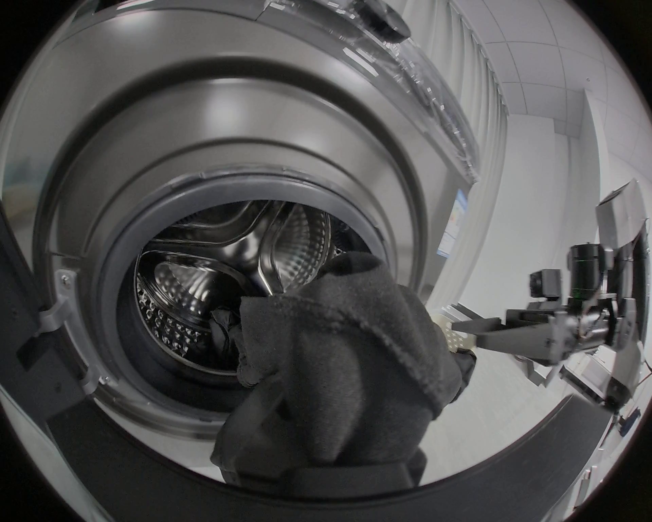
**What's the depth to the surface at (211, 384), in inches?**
about 8.0 in

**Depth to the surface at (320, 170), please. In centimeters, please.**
about 12.5 cm

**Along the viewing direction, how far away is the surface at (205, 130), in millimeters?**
about 77 mm

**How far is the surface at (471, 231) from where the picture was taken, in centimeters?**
about 132.8 cm

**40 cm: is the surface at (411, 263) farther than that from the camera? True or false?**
false

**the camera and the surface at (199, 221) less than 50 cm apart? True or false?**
true

